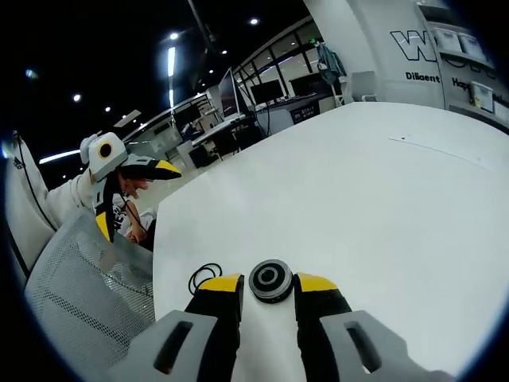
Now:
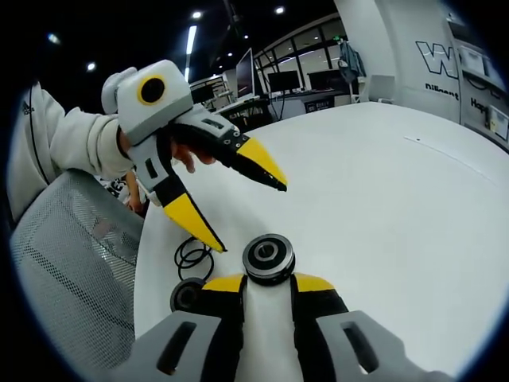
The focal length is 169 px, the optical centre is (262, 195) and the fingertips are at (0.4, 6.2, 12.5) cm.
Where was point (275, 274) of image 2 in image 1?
[277, 294]
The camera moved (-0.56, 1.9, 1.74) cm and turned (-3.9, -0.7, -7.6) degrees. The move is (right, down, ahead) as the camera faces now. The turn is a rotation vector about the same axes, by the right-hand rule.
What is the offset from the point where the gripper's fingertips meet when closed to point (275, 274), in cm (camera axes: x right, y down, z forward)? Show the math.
Same point in image 1: (277, 294)
Lens distortion: too large to triangulate
Estimated depth ≈ 11.3 cm
Right of the camera ≈ 1.0 cm
Down from the camera ≈ 5.8 cm
From the fingertips = (right, down, depth) - fingertips = (1.0, 5.8, 11.3) - (0.4, 6.2, 12.5) = (0.6, -0.4, -1.2) cm
Between the fingers? yes
